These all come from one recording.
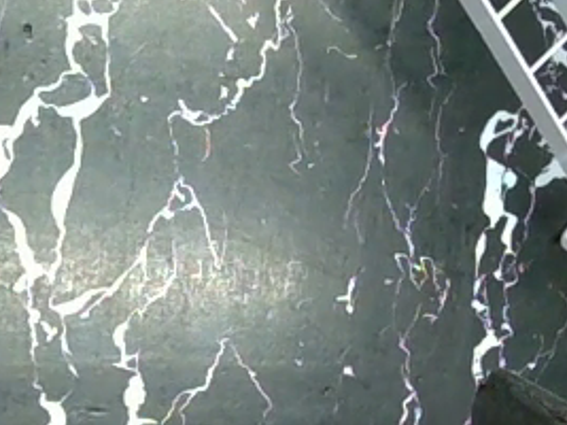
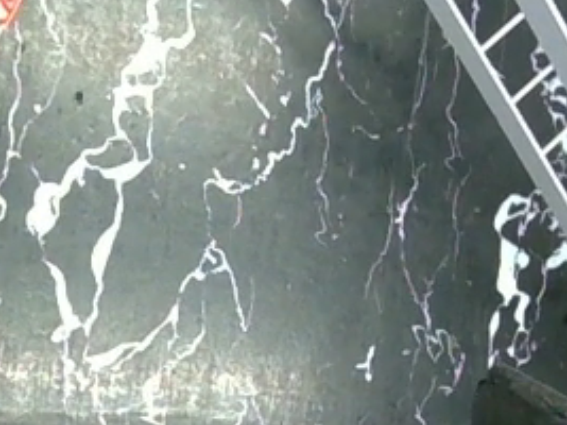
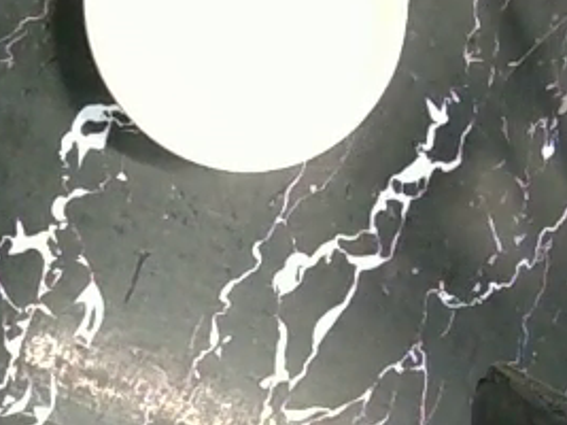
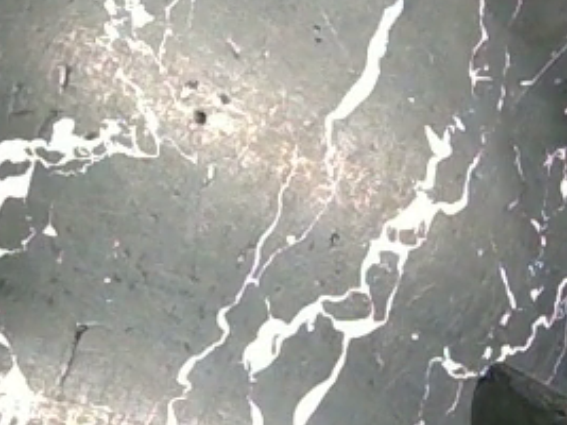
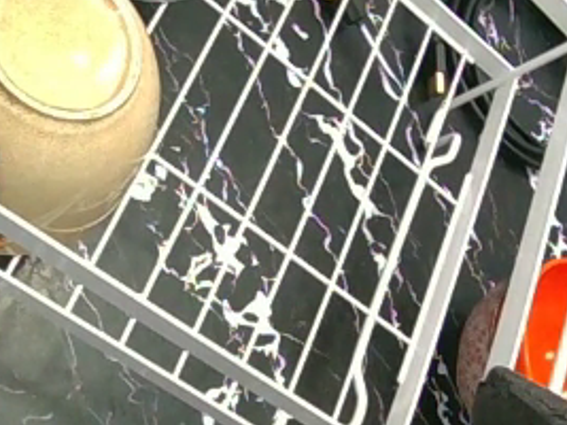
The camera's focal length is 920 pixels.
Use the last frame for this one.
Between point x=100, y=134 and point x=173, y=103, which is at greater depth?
point x=173, y=103
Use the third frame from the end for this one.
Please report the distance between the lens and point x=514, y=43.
41.9 cm
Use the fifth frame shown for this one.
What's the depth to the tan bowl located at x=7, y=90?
28.1 cm
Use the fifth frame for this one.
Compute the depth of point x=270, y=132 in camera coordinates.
48.2 cm
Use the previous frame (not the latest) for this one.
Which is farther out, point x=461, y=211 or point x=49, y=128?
point x=461, y=211
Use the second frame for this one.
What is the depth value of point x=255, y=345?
39.0 cm
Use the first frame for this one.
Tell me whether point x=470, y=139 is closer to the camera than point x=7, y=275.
no
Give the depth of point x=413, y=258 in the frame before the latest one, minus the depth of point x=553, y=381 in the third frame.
-10.7 cm
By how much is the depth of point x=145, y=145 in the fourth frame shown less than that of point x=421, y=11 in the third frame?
10.4 cm
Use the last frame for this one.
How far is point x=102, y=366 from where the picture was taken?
39.1 cm
